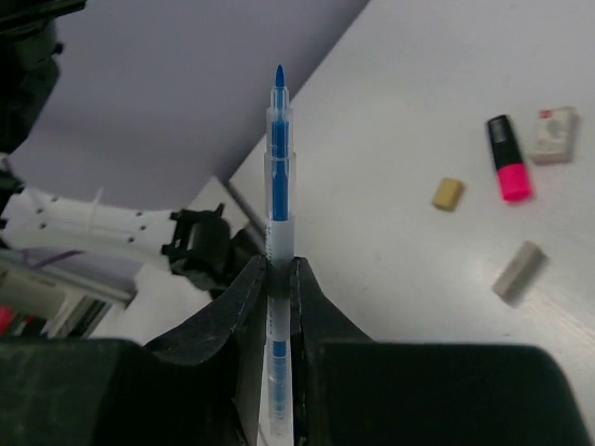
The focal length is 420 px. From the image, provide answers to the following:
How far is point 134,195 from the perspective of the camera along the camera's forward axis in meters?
0.774

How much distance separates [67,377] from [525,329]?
393mm

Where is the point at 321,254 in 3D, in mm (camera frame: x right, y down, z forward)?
(31, 40, 553)

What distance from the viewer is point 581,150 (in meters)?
0.387

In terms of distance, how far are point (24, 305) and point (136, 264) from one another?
37.8cm

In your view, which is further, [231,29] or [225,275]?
[231,29]

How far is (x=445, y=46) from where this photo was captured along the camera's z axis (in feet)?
1.866

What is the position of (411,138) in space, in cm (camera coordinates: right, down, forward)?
(14.6, -10.8, 53.6)

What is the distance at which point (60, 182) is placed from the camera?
702mm

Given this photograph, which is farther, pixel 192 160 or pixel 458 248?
pixel 192 160

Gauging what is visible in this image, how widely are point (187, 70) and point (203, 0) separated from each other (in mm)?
114

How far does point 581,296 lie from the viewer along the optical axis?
33.8cm

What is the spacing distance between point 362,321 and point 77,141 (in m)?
0.542

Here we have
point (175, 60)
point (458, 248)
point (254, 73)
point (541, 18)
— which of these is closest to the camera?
point (458, 248)

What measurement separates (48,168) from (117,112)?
0.473ft

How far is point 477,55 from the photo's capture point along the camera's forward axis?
0.522 m

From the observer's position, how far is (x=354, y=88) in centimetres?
66.1

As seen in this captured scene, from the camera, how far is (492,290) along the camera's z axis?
0.387 metres

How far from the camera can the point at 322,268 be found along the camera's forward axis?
54.1cm

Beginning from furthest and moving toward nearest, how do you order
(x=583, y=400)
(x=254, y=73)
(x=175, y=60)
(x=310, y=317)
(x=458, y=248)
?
(x=254, y=73)
(x=175, y=60)
(x=458, y=248)
(x=583, y=400)
(x=310, y=317)

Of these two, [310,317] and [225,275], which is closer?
[310,317]

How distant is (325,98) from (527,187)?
15.45 inches

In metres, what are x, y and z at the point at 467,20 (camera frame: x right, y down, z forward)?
(0.231, -0.274, 0.561)
